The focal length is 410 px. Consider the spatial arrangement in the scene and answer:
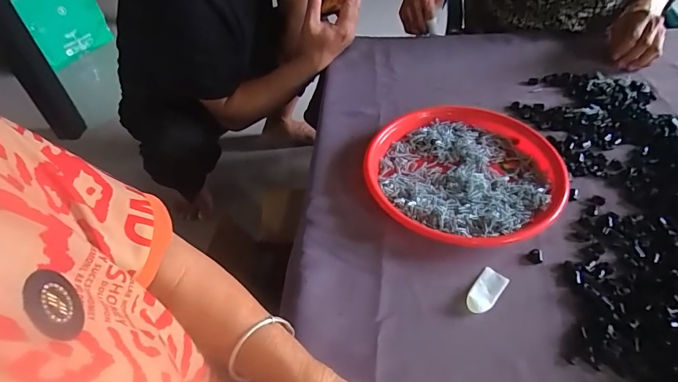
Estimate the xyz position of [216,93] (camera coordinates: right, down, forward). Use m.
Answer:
(-0.231, -0.184, 0.771)

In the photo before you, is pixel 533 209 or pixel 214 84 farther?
pixel 214 84

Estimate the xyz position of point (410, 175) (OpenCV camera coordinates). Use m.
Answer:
(0.093, -0.020, 0.534)

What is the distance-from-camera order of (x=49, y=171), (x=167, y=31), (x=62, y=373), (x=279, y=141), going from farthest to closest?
(x=279, y=141) > (x=167, y=31) > (x=49, y=171) > (x=62, y=373)

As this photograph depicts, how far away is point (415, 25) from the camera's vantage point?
79.7cm

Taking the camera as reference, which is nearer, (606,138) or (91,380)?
(91,380)

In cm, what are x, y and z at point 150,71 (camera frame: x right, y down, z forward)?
(-38.3, -24.2, 83.0)

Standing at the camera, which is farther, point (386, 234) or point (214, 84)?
point (214, 84)

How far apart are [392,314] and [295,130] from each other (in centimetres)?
98.4

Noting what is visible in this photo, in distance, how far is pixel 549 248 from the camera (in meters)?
0.450

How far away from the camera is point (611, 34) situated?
67.9cm

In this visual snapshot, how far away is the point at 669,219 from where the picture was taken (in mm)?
447

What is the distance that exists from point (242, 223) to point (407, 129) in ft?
1.942

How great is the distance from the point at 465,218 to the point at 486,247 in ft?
0.135

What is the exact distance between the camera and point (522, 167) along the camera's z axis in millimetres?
529

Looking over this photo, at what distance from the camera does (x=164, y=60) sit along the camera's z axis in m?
0.793

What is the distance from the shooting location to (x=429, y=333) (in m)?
0.399

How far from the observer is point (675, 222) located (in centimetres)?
44.5

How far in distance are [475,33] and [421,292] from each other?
56.7 cm

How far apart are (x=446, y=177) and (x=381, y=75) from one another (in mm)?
256

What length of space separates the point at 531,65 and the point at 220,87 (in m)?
0.549

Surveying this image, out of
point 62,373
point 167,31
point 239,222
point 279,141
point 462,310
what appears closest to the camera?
point 62,373

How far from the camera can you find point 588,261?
43.2 centimetres
